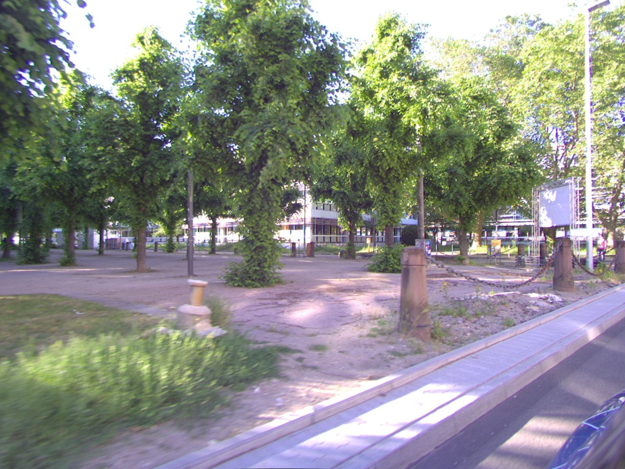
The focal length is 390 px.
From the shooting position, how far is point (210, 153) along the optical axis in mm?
10767

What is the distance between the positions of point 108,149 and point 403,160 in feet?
37.5

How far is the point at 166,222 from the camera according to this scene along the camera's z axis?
37335mm

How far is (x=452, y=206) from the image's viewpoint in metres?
18.9

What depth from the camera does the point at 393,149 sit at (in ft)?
46.7

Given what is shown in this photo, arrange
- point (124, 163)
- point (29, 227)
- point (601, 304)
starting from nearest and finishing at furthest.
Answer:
point (601, 304)
point (124, 163)
point (29, 227)

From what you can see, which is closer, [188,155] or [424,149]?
[188,155]

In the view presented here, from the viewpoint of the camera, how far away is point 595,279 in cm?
1126

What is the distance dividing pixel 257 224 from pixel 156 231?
2570 inches

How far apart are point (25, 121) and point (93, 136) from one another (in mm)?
7076

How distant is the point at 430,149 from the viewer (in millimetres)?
15225

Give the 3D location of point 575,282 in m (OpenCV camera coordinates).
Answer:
(6.82, 1.20, 10.69)

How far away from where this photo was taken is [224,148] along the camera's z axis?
36.6 ft

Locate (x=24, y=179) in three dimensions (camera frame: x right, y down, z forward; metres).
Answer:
(-13.73, -2.54, 17.47)

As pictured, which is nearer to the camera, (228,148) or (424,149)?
(228,148)

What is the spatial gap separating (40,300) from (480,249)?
3634 centimetres

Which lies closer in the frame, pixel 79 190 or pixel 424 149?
pixel 424 149

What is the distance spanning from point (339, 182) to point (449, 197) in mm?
7600

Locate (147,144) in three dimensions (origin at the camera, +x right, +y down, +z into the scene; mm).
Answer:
(-6407, -3343, 14553)

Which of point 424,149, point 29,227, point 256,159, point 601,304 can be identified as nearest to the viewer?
point 601,304

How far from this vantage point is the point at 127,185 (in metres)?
14.5

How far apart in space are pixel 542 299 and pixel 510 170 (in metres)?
11.4

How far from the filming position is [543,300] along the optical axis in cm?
788
